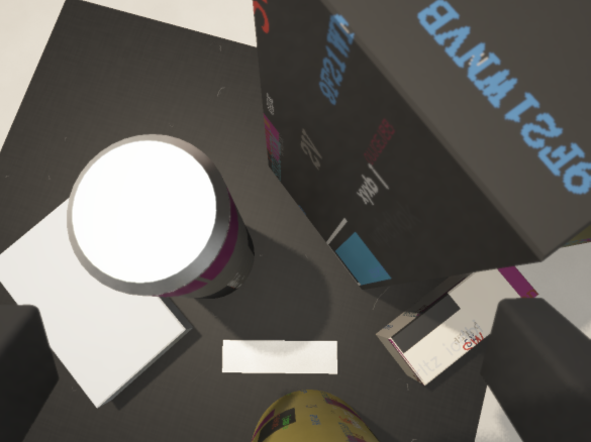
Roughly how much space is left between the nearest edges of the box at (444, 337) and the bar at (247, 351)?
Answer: 0.02m
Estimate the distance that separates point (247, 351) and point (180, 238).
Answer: 0.14m
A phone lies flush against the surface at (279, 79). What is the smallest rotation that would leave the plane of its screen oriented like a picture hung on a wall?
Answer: 0°
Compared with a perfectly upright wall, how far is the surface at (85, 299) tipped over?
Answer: 90°
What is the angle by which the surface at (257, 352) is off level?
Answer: 0°
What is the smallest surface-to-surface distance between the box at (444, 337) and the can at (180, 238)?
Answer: 0.08m
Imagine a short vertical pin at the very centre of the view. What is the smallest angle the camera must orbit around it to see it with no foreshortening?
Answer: 79°
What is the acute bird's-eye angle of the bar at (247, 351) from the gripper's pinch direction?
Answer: 1°
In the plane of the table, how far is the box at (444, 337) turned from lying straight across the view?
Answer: 37°
